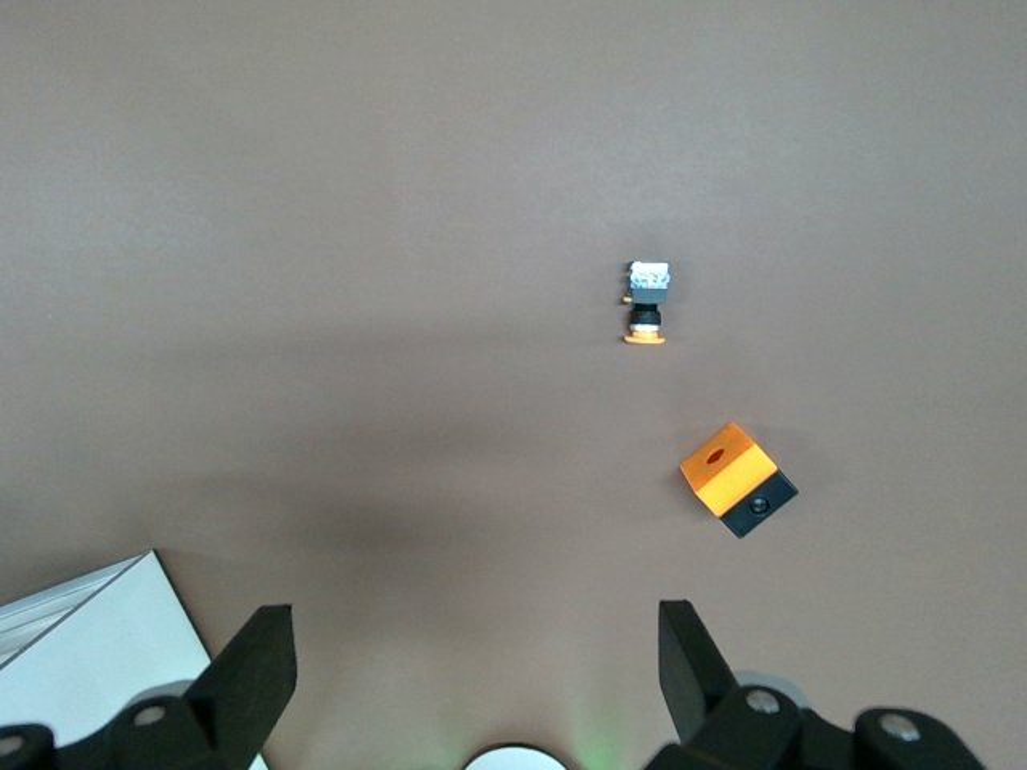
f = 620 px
The true width of the block at (735,480) is 9cm.
